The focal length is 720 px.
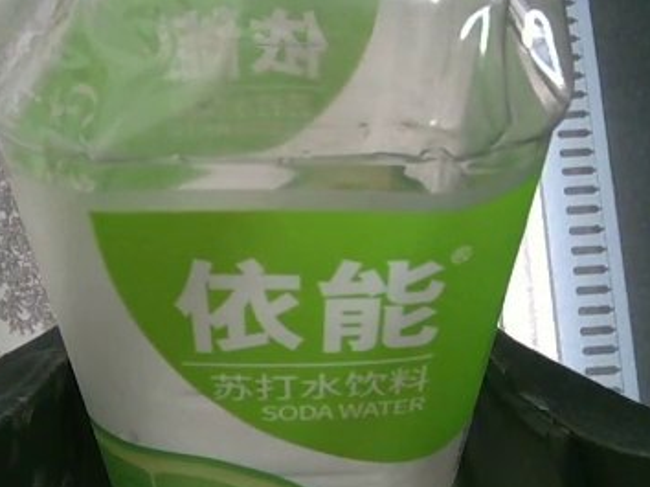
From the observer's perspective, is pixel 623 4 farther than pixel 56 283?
Yes

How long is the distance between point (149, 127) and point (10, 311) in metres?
0.380

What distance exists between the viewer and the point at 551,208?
411mm

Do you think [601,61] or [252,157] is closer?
[252,157]

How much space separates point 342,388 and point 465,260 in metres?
0.020

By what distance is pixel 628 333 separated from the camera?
40.6 centimetres

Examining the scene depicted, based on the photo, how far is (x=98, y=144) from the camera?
0.062m

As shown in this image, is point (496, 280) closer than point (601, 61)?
Yes

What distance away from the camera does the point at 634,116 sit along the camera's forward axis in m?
0.416

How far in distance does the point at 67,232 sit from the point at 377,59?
0.033m

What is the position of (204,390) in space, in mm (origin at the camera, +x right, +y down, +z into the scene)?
(-13, 15, 76)

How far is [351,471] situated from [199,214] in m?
0.041

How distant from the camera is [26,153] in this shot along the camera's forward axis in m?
0.065

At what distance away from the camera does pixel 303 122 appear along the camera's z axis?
62 mm

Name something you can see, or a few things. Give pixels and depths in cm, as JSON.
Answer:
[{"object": "bright green label", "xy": [313, 315], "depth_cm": 7.0}]

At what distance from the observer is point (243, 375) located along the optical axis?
2.94 inches

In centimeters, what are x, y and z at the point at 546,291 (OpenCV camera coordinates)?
(12.2, 2.6, 40.7)

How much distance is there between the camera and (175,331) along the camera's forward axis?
0.233 ft
